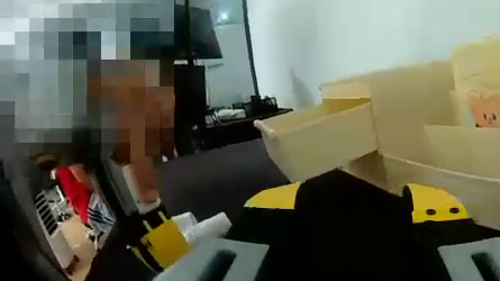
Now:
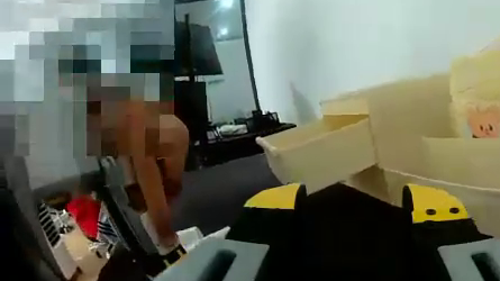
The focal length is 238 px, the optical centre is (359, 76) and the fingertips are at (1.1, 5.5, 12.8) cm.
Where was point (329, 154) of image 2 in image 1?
[328, 138]
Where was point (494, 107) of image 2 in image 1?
[498, 96]
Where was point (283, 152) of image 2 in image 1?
[281, 135]
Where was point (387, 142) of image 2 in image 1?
[387, 127]
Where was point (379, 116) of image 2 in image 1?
[380, 101]
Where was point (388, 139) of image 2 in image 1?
[388, 125]
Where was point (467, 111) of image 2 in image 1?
[471, 99]
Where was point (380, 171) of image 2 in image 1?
[379, 157]
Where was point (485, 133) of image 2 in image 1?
[489, 122]
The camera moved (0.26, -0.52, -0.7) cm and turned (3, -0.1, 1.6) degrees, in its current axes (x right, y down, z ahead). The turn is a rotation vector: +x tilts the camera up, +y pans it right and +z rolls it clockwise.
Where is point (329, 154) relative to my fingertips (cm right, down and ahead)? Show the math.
In image 1: (328, 138)
Lens distortion: small
With the camera's turn undone = (328, 138) rotated by (-3, 0.1, -1.6) degrees = (330, 152)
Parallax in y = 152 − 154 = -2 px, too small to triangulate
Depth by eye ≈ 23.7 cm
Right of the camera ≈ -3.0 cm
Down from the camera ≈ 8.1 cm
From the fingertips = (right, down, depth) − fingertips = (-3.0, 8.1, 23.7) − (1.1, 5.5, 12.8) = (-4.1, 2.6, 10.9) cm
If I closed now, would that point be between the fingertips? no
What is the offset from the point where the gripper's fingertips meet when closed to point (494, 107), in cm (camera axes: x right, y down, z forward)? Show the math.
In image 1: (498, 96)
Lens distortion: too large to triangulate
Depth by eye ≈ 22.3 cm
Right of the camera ≈ 14.5 cm
Down from the camera ≈ 3.3 cm
From the fingertips = (right, down, depth) − fingertips = (14.5, 3.3, 22.3) − (1.1, 5.5, 12.8) = (13.4, -2.2, 9.5) cm
If I closed now, would that point be between the fingertips? no
